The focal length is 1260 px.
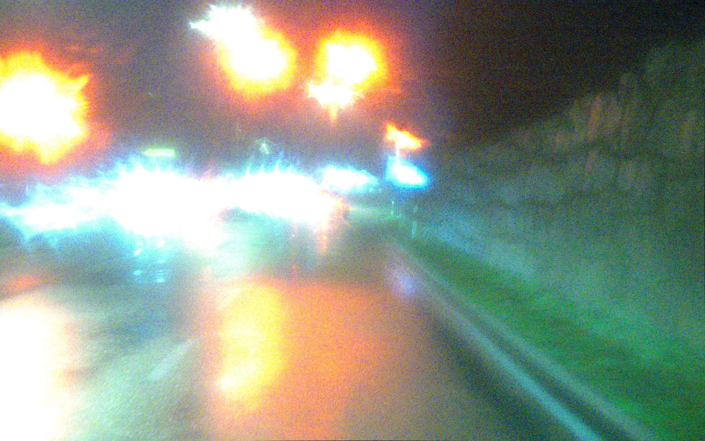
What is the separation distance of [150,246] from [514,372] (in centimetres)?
4586

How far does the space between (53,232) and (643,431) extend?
2764 cm

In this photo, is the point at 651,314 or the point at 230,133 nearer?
the point at 651,314

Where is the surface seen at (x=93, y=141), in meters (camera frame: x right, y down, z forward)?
(-11.30, -3.26, 55.27)

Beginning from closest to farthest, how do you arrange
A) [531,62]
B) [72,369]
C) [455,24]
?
[72,369] → [531,62] → [455,24]

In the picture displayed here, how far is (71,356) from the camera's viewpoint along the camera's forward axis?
11.5m

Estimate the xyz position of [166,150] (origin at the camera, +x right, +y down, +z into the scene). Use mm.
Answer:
(-8124, -2889, 55782)

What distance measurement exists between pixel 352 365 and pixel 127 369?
2.00m

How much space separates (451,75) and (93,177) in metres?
17.9

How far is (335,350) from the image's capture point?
12.1 meters

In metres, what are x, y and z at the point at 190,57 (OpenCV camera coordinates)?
(-7.06, -6.98, 55.64)

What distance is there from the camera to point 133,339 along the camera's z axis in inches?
492

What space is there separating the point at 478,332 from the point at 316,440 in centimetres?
661

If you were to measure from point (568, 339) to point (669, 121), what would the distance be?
2312 mm

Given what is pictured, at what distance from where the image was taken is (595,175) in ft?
51.3

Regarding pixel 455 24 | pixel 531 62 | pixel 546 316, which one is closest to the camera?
pixel 546 316

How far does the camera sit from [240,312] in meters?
15.6

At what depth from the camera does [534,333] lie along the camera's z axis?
510 inches

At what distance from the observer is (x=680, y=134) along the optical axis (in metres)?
11.8

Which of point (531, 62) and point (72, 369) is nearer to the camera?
point (72, 369)

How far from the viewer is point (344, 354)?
12.0 m

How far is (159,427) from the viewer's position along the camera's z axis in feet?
26.7

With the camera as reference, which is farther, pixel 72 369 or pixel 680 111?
pixel 680 111
